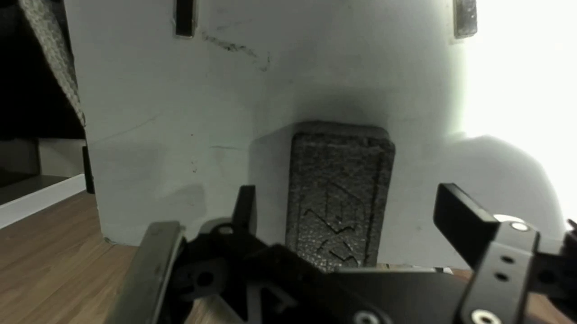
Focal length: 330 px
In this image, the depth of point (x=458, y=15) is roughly 17.2 centimetres.
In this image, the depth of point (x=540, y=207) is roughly 19.0 centimetres.
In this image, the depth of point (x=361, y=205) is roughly 16.4 centimetres.
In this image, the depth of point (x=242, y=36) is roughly 18.7 centimetres.
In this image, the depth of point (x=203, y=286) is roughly 11.5 centimetres.
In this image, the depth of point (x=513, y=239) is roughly 10.9 centimetres.
